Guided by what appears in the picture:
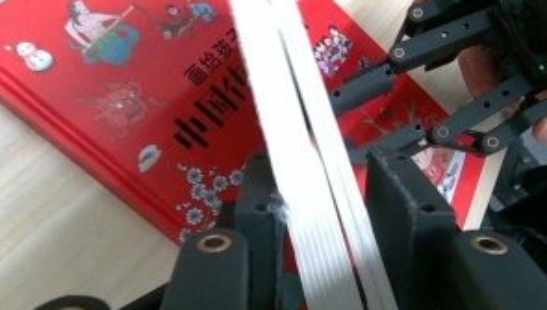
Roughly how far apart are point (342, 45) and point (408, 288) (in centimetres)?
18.9

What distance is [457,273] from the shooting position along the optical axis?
6.7 centimetres

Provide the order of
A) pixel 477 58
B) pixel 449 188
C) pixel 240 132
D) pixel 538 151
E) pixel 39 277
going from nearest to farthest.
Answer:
pixel 39 277
pixel 240 132
pixel 477 58
pixel 449 188
pixel 538 151

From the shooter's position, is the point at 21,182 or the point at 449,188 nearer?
the point at 21,182

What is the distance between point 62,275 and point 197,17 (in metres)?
0.131

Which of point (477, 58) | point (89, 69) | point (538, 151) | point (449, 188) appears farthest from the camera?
point (538, 151)

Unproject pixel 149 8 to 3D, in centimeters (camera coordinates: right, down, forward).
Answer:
(-5.9, -7.0, 19.2)

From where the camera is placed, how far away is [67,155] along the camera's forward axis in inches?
6.43

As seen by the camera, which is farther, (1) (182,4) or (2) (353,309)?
(1) (182,4)

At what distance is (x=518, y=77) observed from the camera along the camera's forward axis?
0.588ft

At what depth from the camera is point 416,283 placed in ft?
0.250

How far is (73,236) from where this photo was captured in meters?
0.156

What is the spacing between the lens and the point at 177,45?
19.2cm

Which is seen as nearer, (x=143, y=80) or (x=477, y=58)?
(x=143, y=80)

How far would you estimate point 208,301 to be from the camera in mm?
57

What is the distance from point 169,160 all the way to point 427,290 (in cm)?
12.3

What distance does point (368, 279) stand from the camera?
7.5 cm

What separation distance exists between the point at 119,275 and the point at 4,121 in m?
0.075

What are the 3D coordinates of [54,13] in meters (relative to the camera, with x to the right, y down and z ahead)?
(-0.092, -0.060, 0.171)

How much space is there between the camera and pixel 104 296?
0.155 m

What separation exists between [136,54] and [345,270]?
0.146m

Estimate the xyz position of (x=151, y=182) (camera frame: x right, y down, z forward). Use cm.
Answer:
(-5.0, 1.1, 16.6)
